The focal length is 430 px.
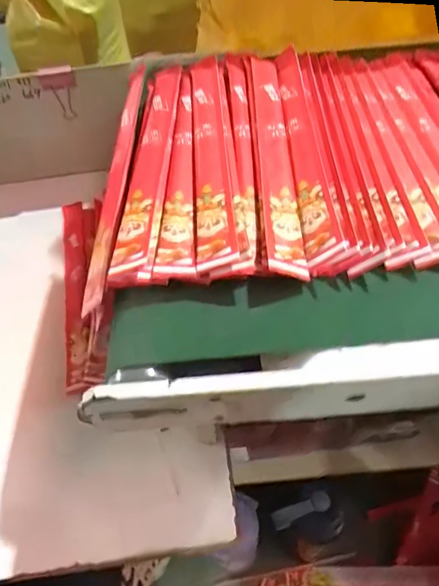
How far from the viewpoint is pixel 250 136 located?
366mm

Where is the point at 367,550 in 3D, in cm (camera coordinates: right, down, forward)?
(26.3, 45.8, 76.8)

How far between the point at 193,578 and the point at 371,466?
0.400 m

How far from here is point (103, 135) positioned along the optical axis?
689 millimetres

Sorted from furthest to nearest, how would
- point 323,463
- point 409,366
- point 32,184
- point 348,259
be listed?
point 32,184
point 323,463
point 348,259
point 409,366

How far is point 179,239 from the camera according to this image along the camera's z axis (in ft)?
0.994

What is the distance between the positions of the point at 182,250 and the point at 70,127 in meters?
0.458

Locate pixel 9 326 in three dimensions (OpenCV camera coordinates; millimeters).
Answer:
(-266, 43, 548)

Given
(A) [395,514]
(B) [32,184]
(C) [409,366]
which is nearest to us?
(C) [409,366]

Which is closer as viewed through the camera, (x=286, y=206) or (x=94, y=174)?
(x=286, y=206)

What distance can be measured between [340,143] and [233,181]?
99 millimetres

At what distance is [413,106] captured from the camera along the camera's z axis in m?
0.398

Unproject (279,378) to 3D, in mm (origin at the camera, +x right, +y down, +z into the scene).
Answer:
(35, 49, 250)

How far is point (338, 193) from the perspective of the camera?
0.312 metres

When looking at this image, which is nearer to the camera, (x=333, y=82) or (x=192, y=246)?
(x=192, y=246)

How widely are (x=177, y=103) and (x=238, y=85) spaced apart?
0.197ft

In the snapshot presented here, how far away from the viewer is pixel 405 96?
0.410 metres

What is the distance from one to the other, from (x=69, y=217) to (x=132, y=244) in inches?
14.74

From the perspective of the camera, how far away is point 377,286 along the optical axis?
28.4 centimetres

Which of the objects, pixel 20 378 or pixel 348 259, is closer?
pixel 348 259

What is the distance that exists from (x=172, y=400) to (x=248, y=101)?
0.277 metres

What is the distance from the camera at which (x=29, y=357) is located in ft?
1.875

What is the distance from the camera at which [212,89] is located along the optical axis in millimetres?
415
